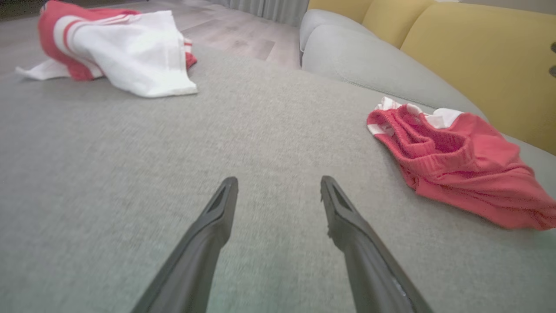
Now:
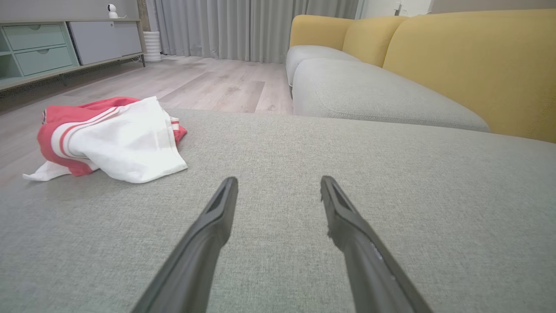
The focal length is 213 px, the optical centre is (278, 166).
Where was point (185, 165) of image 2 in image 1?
[195, 89]
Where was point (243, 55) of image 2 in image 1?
[256, 9]
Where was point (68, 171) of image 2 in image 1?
[68, 73]
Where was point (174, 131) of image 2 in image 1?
[186, 53]
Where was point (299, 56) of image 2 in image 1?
[316, 20]
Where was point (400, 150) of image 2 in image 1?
hidden
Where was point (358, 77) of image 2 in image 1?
[375, 52]
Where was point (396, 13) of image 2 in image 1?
out of view
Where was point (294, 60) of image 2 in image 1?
[311, 24]
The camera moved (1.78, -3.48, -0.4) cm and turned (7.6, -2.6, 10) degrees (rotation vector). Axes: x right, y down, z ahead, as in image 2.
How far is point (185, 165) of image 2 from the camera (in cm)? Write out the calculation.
Match in image 1: (195, 89)
Lens distortion: small
With the camera's turn undone = (195, 89) rotated by (-7.6, 2.6, -10) degrees = (199, 134)
Disparity in y = 134 − 165 = -31 px
Pixels from centre = 134 − 166 = -32 px
Depth = (focal length × move down − pixels from centre × move ahead) ÷ disparity = (213 × (-3.48) − (-32) × (-0.4)) ÷ (-31) = (-741.24 − 12.8) ÷ (-31) = -754.04 ÷ (-31) = 24.3 cm
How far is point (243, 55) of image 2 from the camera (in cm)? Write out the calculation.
Match in image 1: (256, 9)
Lens distortion: small
With the camera's turn undone = (256, 9) rotated by (-7.6, 2.6, -10) degrees = (245, 54)
Disparity in x = 245 − 243 = 2 px, too small to triangulate
Estimated depth ≈ 340.8 cm
